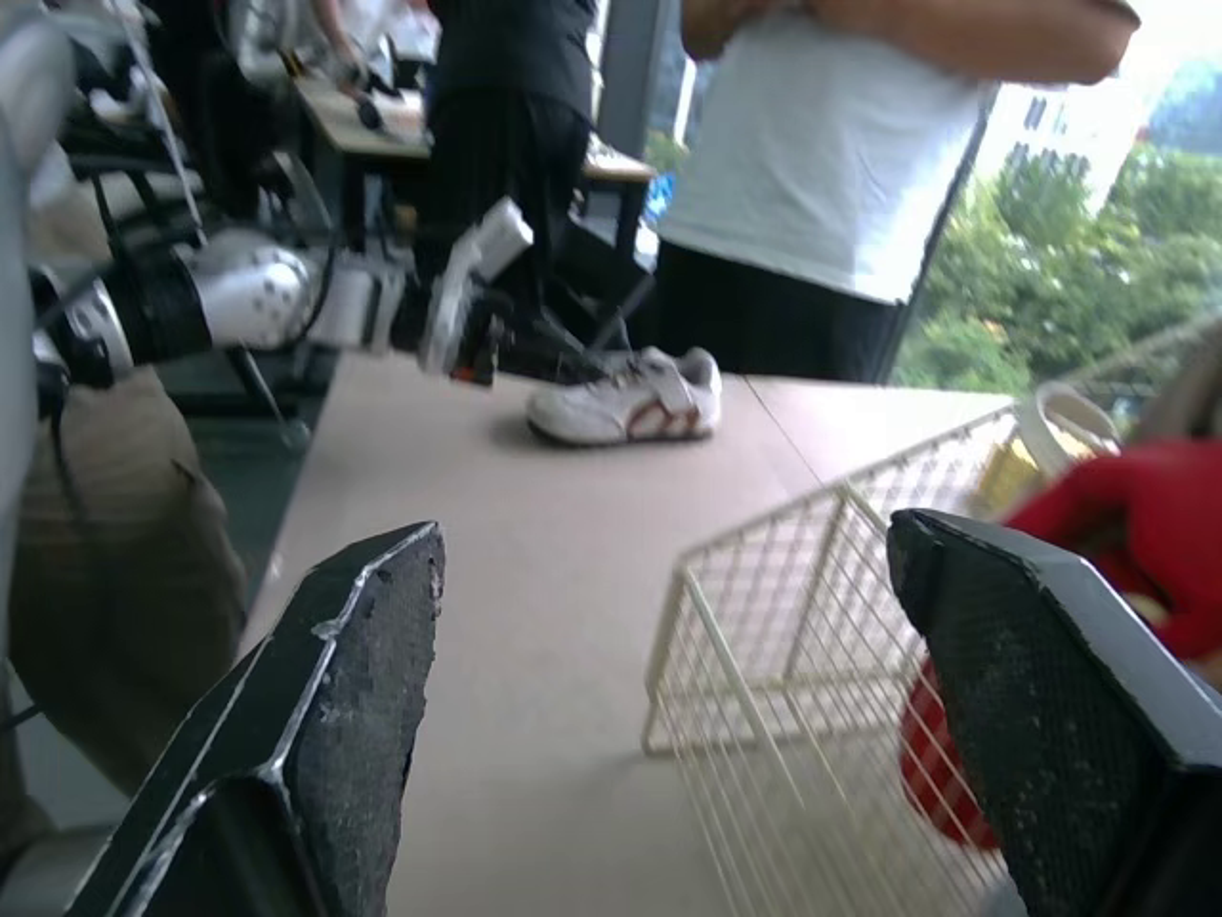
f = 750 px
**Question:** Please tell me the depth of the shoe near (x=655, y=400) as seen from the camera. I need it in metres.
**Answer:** 0.572 m

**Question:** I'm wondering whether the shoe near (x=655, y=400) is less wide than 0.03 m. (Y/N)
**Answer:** N

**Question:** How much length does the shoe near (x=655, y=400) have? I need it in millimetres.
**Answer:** 152 mm

